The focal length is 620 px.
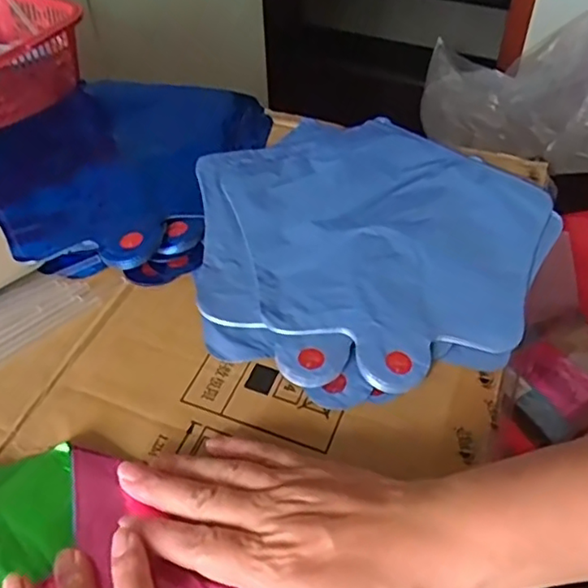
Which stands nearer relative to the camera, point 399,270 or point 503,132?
point 399,270

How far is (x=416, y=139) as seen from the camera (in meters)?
0.529

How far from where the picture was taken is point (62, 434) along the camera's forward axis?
0.349 meters

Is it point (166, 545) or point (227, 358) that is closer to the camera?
point (166, 545)

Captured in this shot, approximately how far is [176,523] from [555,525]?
0.548 feet

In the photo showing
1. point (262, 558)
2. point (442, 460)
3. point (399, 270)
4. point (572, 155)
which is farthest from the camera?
point (572, 155)

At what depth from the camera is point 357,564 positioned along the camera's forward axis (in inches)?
10.13

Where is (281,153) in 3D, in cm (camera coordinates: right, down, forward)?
(-1.0, -11.6, 51.4)

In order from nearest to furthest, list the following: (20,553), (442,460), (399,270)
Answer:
1. (20,553)
2. (442,460)
3. (399,270)

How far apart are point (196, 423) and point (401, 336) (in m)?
0.132

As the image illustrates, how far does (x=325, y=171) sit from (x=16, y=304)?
0.248m

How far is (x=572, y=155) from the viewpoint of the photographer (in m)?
1.749

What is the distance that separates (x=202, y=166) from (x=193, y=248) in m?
0.087

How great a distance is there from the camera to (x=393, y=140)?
52.7 cm

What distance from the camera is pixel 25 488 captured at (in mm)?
324

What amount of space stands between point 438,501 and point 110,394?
0.645 feet

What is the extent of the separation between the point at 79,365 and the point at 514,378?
1.593ft

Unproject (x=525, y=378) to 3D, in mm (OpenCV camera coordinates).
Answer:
(256, 93, 685)

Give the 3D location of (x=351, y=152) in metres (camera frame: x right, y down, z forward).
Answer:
(0.047, -0.117, 0.515)

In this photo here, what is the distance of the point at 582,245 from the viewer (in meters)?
0.752

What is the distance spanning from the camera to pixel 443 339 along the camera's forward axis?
1.259 feet

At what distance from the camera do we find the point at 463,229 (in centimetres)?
45.2

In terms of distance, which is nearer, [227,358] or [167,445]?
[167,445]
